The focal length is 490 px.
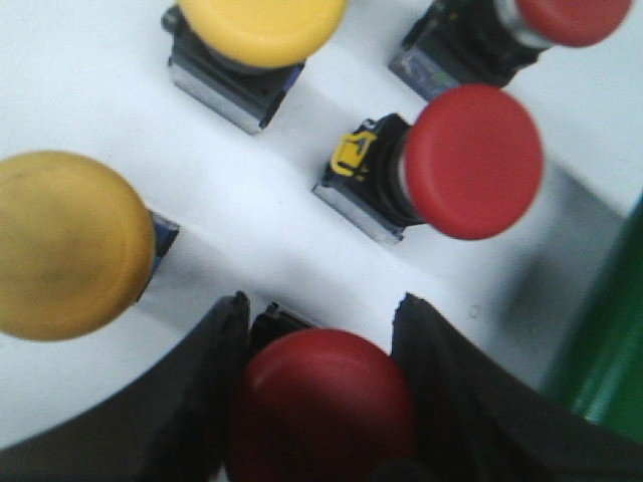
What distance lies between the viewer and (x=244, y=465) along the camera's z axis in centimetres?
9.5

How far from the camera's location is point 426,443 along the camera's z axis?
9.9 cm

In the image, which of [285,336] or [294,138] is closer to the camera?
[285,336]

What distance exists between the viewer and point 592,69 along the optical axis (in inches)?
8.76

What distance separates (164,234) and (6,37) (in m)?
0.085

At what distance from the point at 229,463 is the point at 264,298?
0.284 feet

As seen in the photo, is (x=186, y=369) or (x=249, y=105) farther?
(x=249, y=105)

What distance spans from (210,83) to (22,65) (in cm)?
6.6

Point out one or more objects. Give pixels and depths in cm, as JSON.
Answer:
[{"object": "red button", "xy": [322, 401], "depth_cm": 9.8}]

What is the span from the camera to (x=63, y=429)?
6.7cm

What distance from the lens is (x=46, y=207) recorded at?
0.096 meters

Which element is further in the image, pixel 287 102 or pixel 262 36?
pixel 287 102

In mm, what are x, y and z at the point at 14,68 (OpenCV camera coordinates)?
(-101, -49, 162)

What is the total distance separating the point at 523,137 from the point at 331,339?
7.0 centimetres

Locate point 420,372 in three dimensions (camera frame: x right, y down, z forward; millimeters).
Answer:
(21, 33, 107)

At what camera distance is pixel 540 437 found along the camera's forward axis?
67 mm

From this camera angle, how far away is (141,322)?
0.559 feet

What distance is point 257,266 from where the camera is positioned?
0.182m
